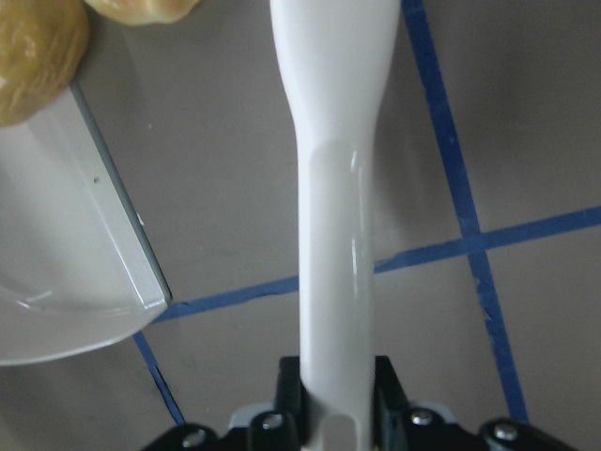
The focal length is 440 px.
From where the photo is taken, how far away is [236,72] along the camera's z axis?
23.8 centimetres

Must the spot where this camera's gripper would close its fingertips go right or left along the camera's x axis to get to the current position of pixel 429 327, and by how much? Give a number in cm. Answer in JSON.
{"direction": "right", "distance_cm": 6.4}

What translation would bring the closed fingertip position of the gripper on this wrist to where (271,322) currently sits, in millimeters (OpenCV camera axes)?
(-32, 5, 125)

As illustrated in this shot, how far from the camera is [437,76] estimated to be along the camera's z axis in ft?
0.70

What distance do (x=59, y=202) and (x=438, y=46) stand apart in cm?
25.5

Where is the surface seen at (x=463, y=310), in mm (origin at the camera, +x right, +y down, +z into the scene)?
(93, 48, 251)

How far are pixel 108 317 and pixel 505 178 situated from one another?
273 millimetres

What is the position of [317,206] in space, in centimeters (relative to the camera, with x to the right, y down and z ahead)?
(0.5, -0.6, 13.4)

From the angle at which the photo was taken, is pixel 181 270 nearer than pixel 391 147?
No

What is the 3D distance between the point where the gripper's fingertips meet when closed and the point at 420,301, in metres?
0.11

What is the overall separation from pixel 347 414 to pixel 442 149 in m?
0.15

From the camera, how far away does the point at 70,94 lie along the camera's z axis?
10.48 inches

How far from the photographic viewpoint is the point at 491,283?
0.794 ft

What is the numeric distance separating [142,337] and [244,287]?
0.317ft

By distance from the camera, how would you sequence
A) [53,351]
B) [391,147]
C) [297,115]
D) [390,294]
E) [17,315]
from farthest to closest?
1. [17,315]
2. [53,351]
3. [390,294]
4. [391,147]
5. [297,115]

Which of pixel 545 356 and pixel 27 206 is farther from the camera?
pixel 27 206

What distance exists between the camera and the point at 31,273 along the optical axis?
0.32m

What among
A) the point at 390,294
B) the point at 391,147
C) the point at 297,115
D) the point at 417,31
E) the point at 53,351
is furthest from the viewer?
the point at 53,351

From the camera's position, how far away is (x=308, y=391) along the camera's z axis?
13.6cm

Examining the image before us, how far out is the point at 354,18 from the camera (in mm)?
128

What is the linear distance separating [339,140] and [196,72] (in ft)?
0.47

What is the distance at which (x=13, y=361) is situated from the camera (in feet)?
0.93

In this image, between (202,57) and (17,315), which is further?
(17,315)

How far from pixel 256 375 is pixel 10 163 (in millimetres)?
221

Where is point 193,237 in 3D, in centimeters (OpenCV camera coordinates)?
(-6.9, 0.7, 27.8)

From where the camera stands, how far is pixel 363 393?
13.5 cm

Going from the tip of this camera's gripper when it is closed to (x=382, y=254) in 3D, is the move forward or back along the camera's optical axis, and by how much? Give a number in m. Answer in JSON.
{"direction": "forward", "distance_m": 0.091}
